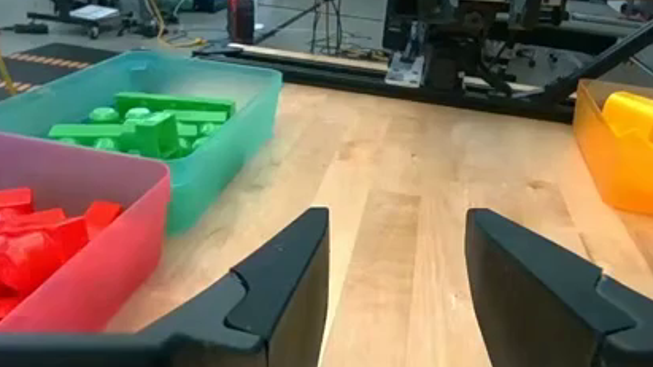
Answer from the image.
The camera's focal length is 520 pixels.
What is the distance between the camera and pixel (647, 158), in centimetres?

46.0 cm.

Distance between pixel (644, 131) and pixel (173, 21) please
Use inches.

157.1 in.

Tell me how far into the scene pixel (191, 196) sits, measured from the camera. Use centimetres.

39.6 cm.

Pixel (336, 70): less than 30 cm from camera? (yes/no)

No.

